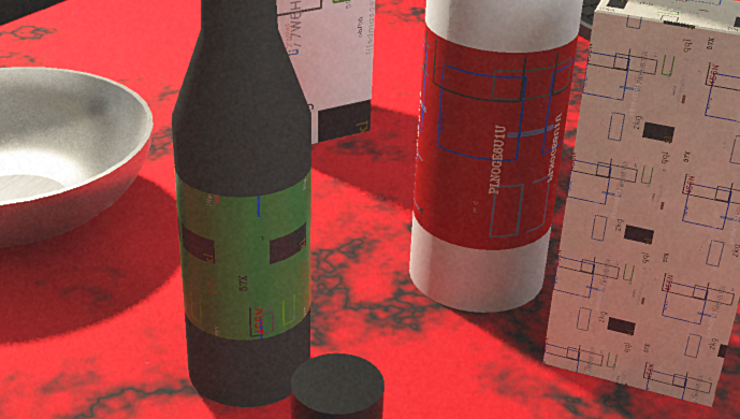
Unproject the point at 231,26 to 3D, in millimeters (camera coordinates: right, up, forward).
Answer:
(-55, 72, 429)

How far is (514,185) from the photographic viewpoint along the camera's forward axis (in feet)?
1.78

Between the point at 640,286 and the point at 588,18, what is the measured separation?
473 millimetres

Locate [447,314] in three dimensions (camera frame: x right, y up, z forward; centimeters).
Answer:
(4.1, -5.6, 58.0)

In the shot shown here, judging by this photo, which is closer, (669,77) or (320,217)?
(669,77)

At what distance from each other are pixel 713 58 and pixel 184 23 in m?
0.58

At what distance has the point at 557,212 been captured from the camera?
676 millimetres

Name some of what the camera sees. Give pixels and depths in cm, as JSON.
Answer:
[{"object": "bowl", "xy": [23, 154], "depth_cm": 70.0}, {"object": "box", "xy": [668, 184], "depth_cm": 47.5}]

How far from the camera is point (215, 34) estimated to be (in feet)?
1.42

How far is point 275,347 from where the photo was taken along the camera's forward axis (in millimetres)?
498

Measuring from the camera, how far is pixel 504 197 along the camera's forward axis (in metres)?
0.55

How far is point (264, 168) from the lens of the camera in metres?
0.45

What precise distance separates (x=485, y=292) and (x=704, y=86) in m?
0.18

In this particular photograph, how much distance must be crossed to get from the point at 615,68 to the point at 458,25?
0.277ft

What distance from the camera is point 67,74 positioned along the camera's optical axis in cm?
70.3

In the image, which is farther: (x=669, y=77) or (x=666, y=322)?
(x=666, y=322)

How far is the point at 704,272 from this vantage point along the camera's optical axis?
0.49 metres

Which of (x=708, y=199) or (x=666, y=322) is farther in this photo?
(x=666, y=322)
